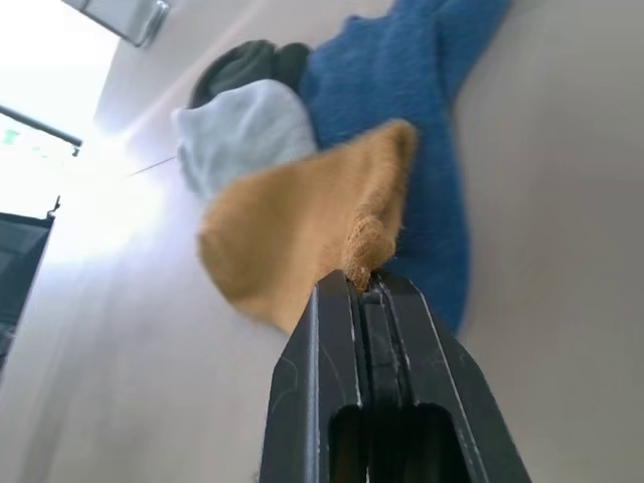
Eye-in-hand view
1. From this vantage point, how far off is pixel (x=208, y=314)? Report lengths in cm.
The depth is 26.3 cm.
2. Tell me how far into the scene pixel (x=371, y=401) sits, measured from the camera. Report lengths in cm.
The depth is 5.8 cm.
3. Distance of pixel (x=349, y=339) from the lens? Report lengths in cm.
6.5 cm or so.
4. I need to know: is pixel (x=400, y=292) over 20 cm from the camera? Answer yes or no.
no
